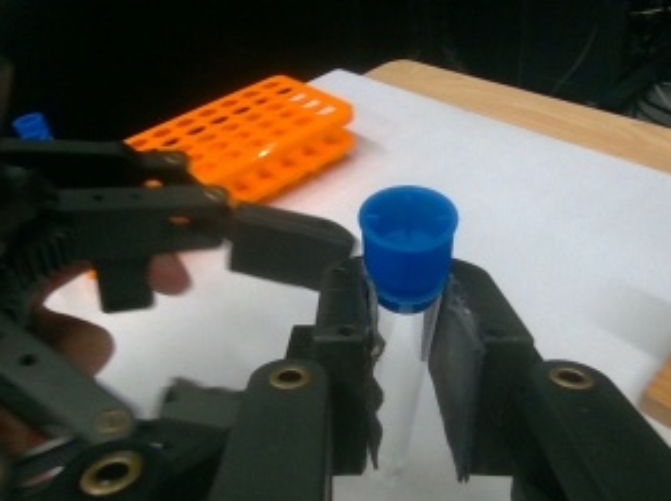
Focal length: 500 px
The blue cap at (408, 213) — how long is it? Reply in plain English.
1.9 centimetres, roughly.
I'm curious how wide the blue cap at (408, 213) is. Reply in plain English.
I'd say 1.2 centimetres.
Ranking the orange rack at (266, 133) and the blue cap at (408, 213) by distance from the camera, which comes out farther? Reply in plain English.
the orange rack
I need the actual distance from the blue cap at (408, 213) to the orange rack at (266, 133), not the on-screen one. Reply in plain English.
About 35.0 centimetres.
